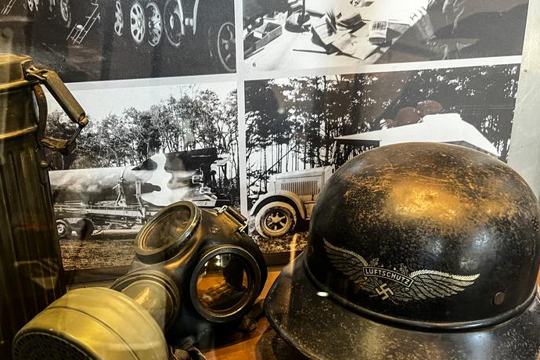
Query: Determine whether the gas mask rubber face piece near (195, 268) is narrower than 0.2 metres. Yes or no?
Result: yes
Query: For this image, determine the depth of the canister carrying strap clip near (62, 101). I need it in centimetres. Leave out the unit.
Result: 51.6
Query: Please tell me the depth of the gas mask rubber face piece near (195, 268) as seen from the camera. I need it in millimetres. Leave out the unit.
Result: 577
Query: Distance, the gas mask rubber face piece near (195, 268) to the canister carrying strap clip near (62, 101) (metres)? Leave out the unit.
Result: 0.175
